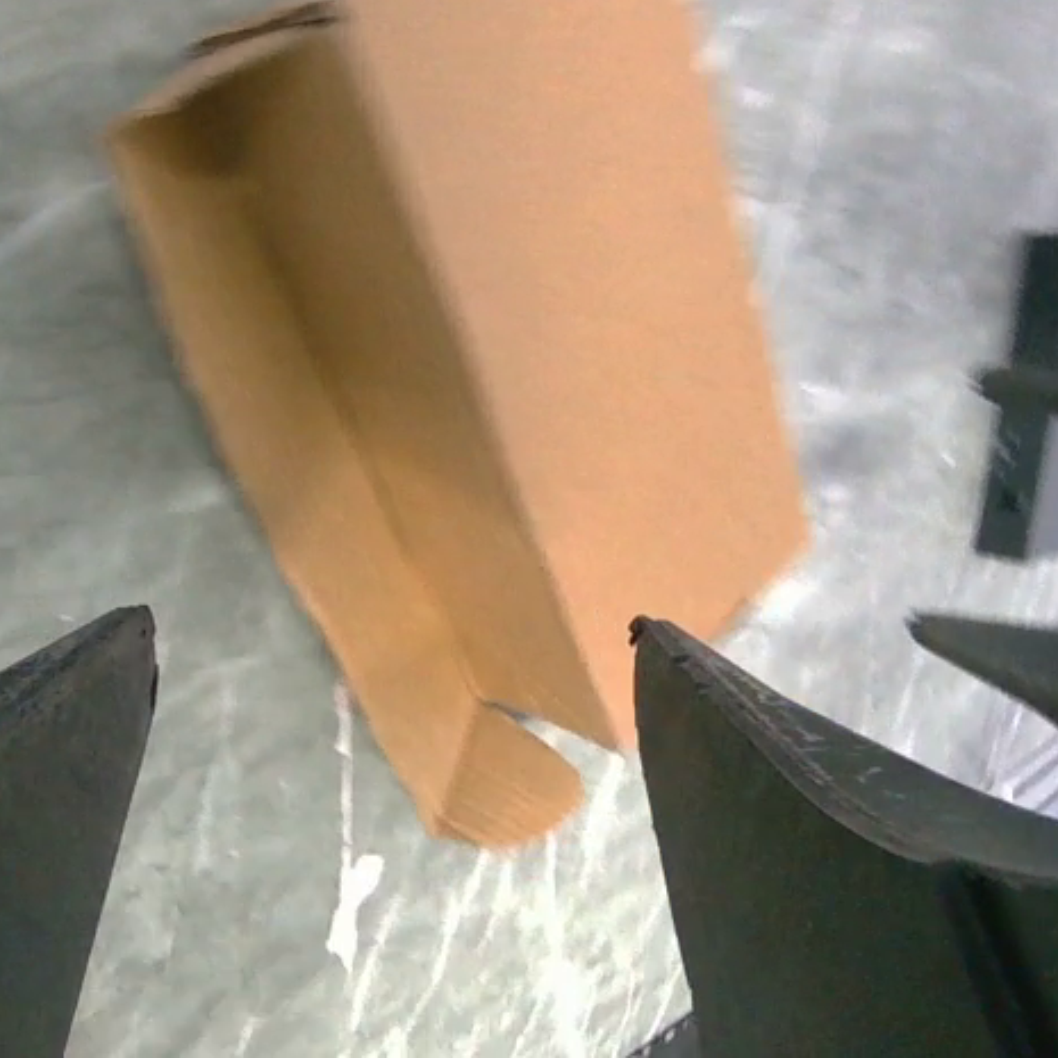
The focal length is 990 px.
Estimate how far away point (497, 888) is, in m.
0.306
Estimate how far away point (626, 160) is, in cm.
20.5
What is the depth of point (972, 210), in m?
0.429
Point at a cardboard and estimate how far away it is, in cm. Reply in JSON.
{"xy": [424, 176], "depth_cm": 17.3}
